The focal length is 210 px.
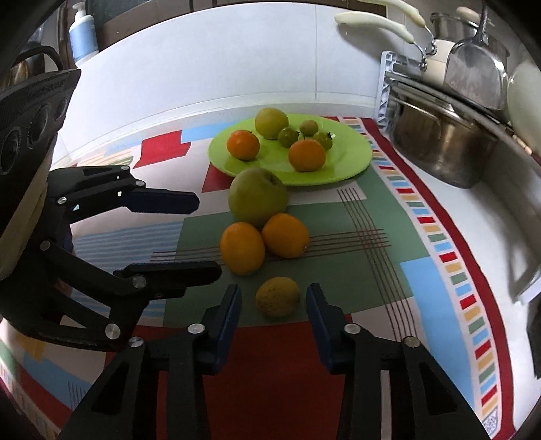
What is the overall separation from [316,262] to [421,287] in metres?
0.093

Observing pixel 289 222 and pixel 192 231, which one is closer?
pixel 289 222

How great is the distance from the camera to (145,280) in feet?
0.270

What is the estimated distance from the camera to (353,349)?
0.066 m

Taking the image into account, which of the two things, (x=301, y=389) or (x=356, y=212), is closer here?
(x=301, y=389)

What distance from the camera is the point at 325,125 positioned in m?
0.302

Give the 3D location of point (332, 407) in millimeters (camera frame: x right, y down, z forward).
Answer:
(35, 104, 87)

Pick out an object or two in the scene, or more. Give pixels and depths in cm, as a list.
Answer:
- small yellow fruit [278,297]: 11.9 cm
- patterned cloth [304,383]: 10.0 cm

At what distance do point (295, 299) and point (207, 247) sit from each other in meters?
0.090

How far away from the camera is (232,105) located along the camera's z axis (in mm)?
320

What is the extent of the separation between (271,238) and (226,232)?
0.105 ft

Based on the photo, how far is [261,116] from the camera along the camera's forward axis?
26.5 centimetres

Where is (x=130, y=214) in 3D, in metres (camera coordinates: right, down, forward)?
(-0.172, -0.022, 0.207)

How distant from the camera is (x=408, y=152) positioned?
0.844 feet

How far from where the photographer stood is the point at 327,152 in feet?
0.850

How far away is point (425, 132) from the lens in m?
0.210

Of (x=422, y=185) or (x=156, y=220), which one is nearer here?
(x=156, y=220)

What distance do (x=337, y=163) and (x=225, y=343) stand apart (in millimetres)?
223
